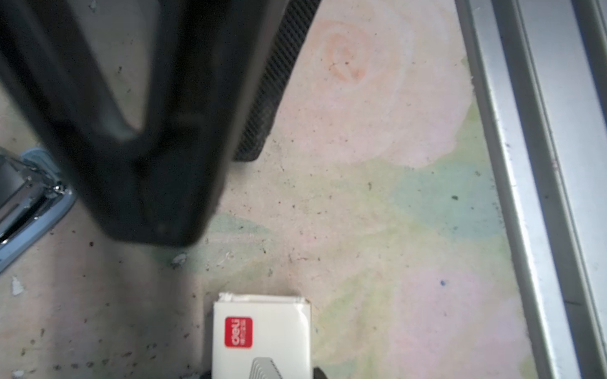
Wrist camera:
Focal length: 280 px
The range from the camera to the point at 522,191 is 11.8 cm.
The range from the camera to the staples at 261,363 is 7.8 cm.
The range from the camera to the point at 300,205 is 10.7 cm.
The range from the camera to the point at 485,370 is 10.1 cm.
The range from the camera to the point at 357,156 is 11.4 cm.
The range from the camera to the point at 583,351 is 10.7 cm.
